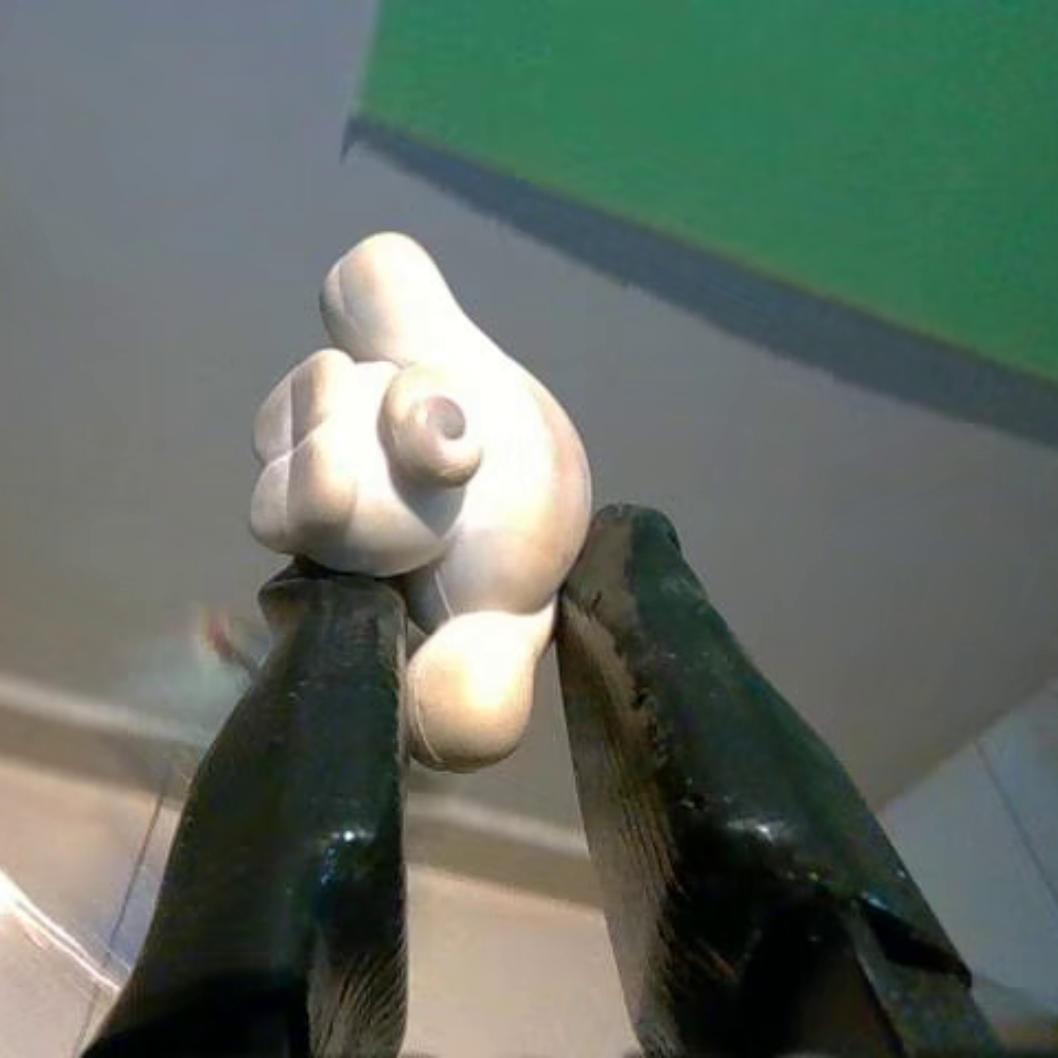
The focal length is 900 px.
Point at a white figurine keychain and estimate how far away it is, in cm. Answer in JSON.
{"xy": [422, 463], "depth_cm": 8.1}
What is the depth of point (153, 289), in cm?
51.2
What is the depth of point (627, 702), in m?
0.073
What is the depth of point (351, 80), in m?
0.421
